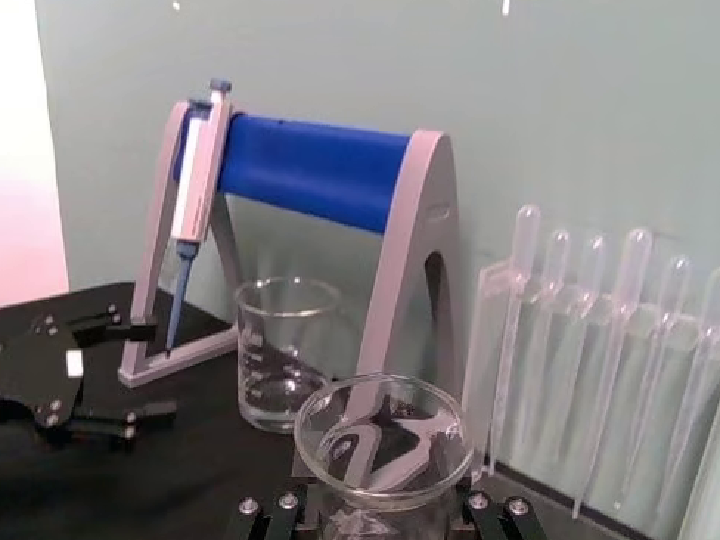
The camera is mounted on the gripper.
Is the gap between the camera and pixel <3, 167> smaller than 20 inches?
=> No
Find the depth of pixel <96, 146>. Tell me briefly.
=> 34.5 inches from the camera.
Estimate the true distance between pixel <121, 489> and pixel <126, 73>. Tell me briefly.
=> That's roughly 22.2 inches.
What depth would a depth sensor at the camera report for pixel <227, 186>? Tell me briefly.
=> Close to 19.5 inches.
Is pixel <126, 73> nearer to the point the photo was taken from than pixel <618, 61>?
=> No
Could you estimate how far pixel <564, 189> is from the camera? Tell me briefly.
=> Roughly 16.2 inches from the viewpoint.
What's the depth to pixel <121, 489>? Tell me briefly.
=> Looks like 16.9 inches.
